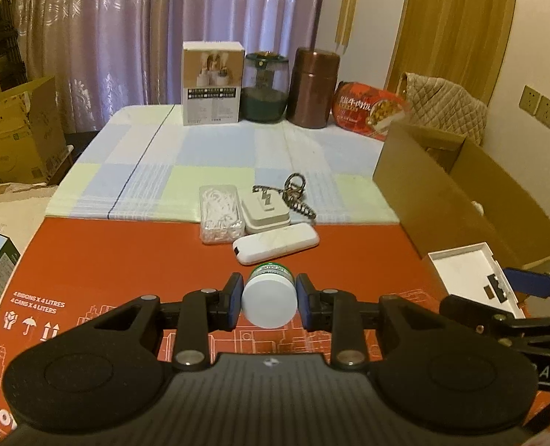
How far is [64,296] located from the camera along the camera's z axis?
24.8 cm

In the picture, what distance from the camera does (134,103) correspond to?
1.33m

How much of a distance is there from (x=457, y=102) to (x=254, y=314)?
914 millimetres

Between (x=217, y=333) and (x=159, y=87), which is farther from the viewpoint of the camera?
(x=159, y=87)

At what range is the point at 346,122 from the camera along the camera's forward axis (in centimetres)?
65.7

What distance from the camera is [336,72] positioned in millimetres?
569

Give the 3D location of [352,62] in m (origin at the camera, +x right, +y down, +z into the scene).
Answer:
(0.291, -0.592, 0.870)

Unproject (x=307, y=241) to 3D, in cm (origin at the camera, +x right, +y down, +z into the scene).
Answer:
(4.2, 2.4, 35.6)

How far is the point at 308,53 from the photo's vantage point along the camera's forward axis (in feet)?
1.74

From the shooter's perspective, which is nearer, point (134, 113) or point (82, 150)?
point (134, 113)

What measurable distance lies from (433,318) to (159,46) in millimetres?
1500

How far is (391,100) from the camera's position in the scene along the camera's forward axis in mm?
598

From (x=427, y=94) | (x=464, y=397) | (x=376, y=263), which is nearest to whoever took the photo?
(x=464, y=397)

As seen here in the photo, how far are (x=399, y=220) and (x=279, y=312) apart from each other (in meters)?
0.36

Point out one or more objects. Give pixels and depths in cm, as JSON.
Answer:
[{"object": "small round jar", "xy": [269, 302], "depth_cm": 13.3}]

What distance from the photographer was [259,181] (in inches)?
17.89

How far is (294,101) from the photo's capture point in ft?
2.02

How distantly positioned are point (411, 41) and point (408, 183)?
0.52 meters
